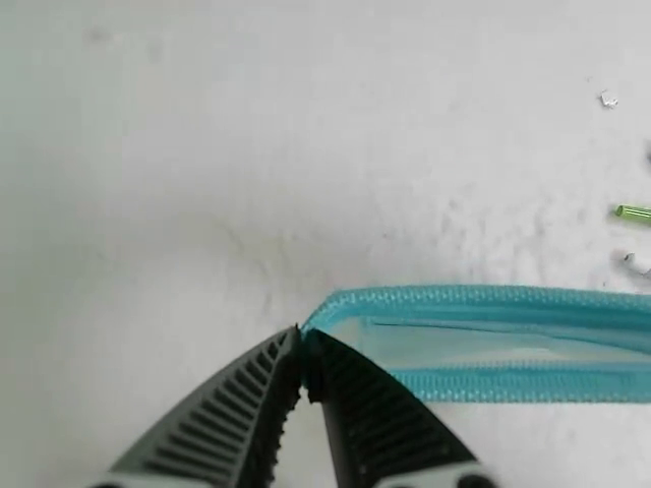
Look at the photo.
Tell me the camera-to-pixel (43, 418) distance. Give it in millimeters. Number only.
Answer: 291
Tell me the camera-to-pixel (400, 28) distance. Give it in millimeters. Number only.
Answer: 292
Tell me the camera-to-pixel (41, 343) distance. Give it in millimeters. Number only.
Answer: 294
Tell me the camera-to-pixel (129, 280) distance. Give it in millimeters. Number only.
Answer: 294
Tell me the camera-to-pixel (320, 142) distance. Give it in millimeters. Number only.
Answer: 292
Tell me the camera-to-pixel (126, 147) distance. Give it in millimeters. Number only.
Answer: 299
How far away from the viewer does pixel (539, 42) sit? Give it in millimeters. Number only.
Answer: 286
